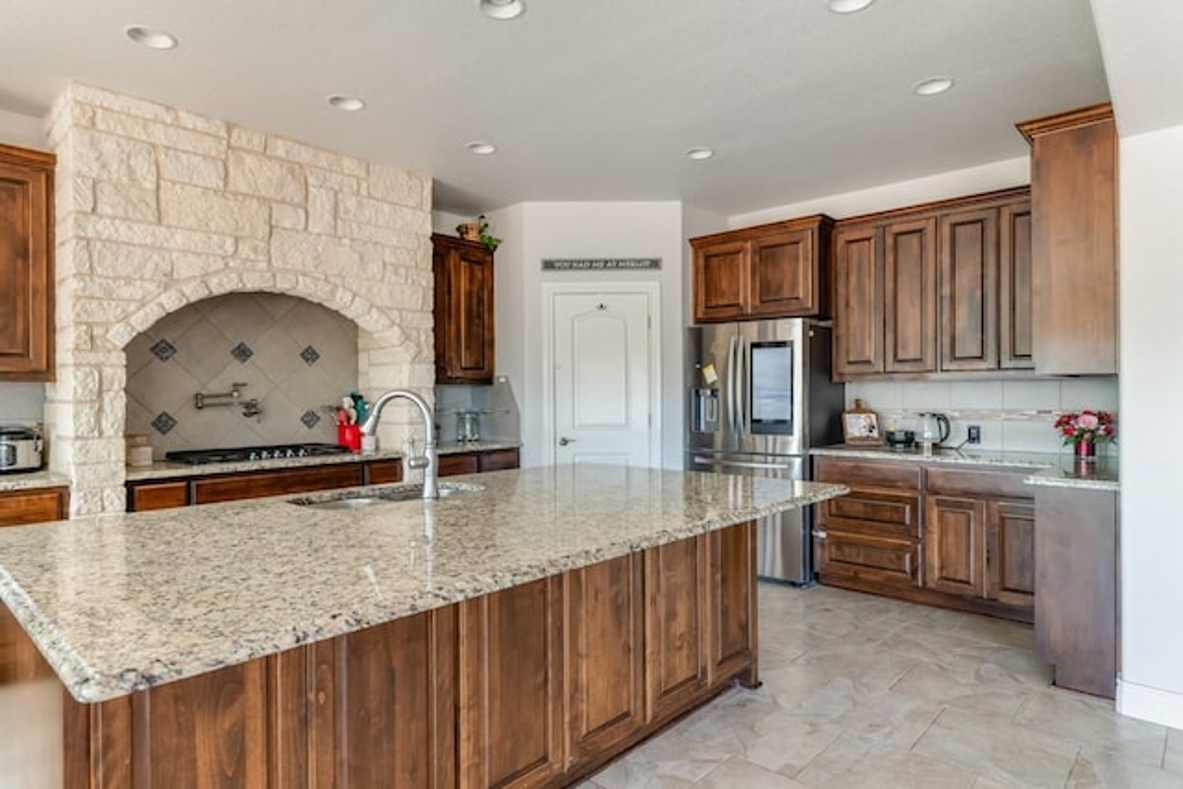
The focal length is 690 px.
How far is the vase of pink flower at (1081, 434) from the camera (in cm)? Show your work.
Opposite edges: (1054, 426), (1116, 426)
Real span ≈ 30.7 cm
Span in the image = 1116 - 1054 = 62 px
Depth = focal length · real span / span in the image = 690 · 30.7 / 62 = 341.7 cm
